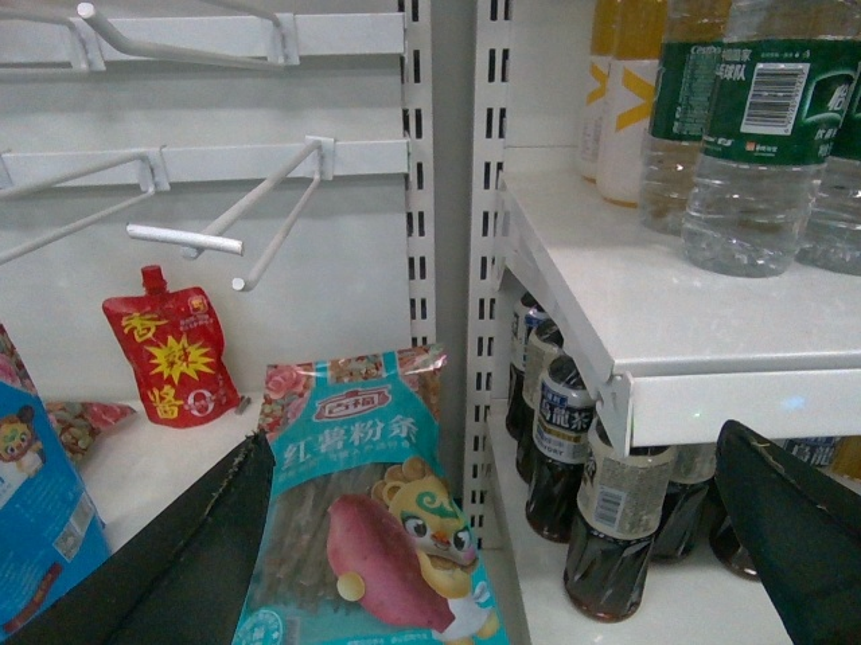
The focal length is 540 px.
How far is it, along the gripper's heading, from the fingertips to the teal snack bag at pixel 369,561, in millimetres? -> 163 mm
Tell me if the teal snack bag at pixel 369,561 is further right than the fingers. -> no
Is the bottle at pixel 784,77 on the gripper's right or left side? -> right
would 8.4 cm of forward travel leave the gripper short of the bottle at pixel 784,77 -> yes
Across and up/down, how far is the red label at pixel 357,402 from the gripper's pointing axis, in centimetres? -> left 9.2 cm and down 25.7 cm
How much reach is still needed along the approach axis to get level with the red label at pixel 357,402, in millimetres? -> 351 mm
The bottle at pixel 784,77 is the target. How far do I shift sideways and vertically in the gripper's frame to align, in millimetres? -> right 153 mm and up 48 mm
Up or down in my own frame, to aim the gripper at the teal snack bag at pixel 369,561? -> down
